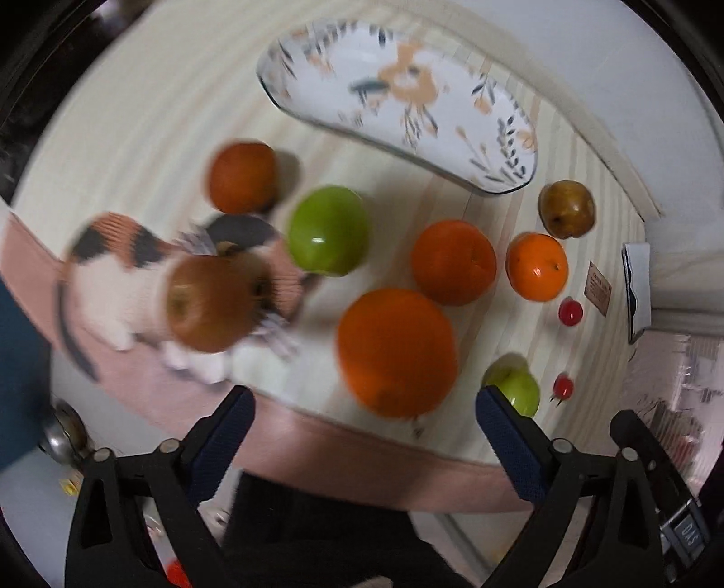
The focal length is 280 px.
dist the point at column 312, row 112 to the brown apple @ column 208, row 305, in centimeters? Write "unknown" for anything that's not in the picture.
about 15.9 centimetres
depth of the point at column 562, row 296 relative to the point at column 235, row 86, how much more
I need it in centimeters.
about 7.7 centimetres
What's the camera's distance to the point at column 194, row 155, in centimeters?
about 16.5 centimetres
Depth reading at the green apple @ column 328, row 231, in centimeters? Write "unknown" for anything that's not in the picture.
about 14.9 centimetres
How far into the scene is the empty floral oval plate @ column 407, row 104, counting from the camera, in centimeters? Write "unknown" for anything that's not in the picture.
about 19.0 centimetres
